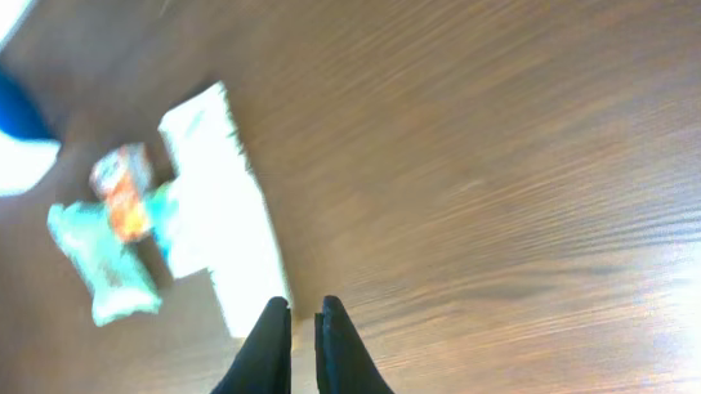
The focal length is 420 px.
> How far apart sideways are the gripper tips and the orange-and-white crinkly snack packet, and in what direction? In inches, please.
Left by 6.5 inches
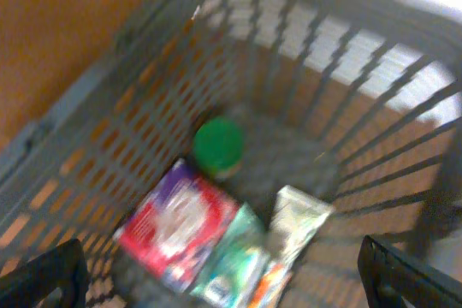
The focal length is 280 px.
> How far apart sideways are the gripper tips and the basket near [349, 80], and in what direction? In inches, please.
Right by 5.7 inches
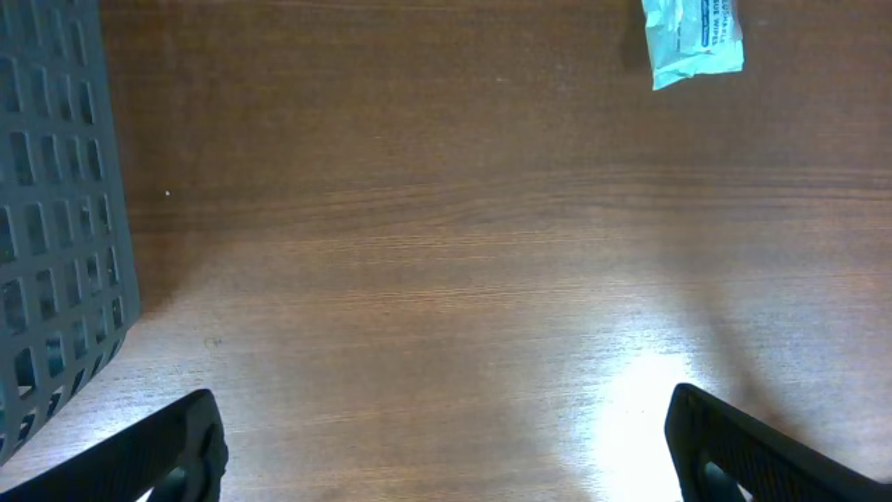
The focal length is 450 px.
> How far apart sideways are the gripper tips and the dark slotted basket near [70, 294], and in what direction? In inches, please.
Left by 9.3 inches
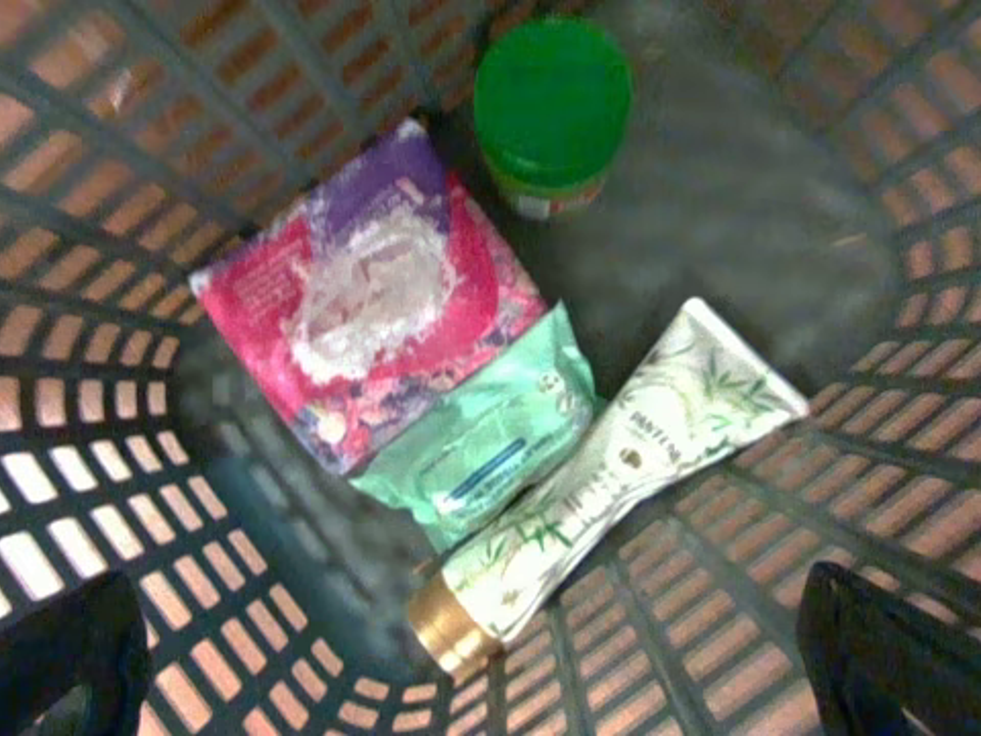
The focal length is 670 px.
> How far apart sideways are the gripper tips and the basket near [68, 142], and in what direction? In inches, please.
Left by 5.2 inches
